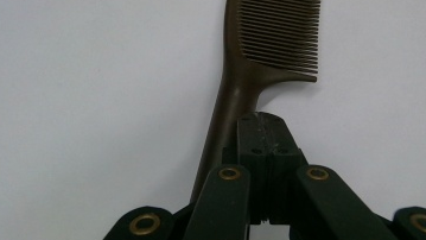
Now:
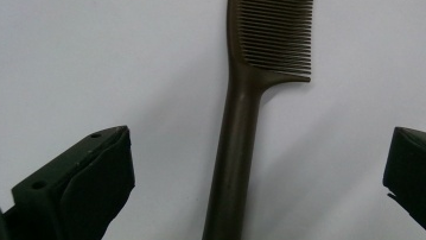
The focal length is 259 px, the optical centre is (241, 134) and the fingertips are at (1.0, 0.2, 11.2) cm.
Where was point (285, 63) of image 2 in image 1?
[288, 60]
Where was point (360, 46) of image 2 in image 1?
[372, 50]
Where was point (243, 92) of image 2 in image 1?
[239, 86]
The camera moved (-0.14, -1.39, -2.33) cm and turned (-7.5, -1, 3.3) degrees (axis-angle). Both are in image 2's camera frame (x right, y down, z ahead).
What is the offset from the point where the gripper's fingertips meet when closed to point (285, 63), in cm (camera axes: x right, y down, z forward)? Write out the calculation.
Same point in image 1: (288, 60)
Lens distortion: small
With the camera's turn undone = (288, 60) rotated by (7.5, 1, -3.3) degrees = (290, 18)
Shift in y = 18 - 63 = -45 px
Pixels from centre = 18 - 134 = -116 px
Depth = (focal length × move down - pixels from centre × move ahead) / shift = (259 × (-1.39) - (-116) × (-2.33)) / (-45) = (-360.01 - 270.28) / (-45) = -630.29 / (-45) = 14.0 cm
Right of the camera = (x - centre x) × depth / focal length = (285 - 241) × 14.0 / 259 = 2.4 cm
Down from the camera = (y - centre y) × depth / focal length = (63 - 134) × 14.0 / 259 = -3.8 cm
Offset = (right, down, depth) - fingertips = (2.4, -3.8, 14.0) - (1.0, 0.2, 11.2) = (1.4, -4.0, 2.8) cm
Would the fingertips close on that exact spot? no
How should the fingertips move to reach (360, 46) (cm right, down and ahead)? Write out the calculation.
Same point in image 1: (372, 50)
Lens distortion: small
With the camera's turn undone = (372, 50) rotated by (7.5, 1, -3.3) degrees = (379, 1)
Shift in y = 1 - 46 = -45 px
Pixels from centre = 1 - 134 = -133 px
Depth = (focal length × move down - pixels from centre × move ahead) / shift = (259 × (-1.39) - (-133) × (-2.33)) / (-45) = (-360.01 - 309.89) / (-45) = -669.9 / (-45) = 14.9 cm
Right of the camera = (x - centre x) × depth / focal length = (360 - 241) × 14.9 / 259 = 6.8 cm
Down from the camera = (y - centre y) × depth / focal length = (46 - 134) × 14.9 / 259 = -5.1 cm
Offset = (right, down, depth) - fingertips = (6.8, -5.1, 14.9) - (1.0, 0.2, 11.2) = (5.8, -5.3, 3.7) cm
Would the fingertips close on that exact spot? no
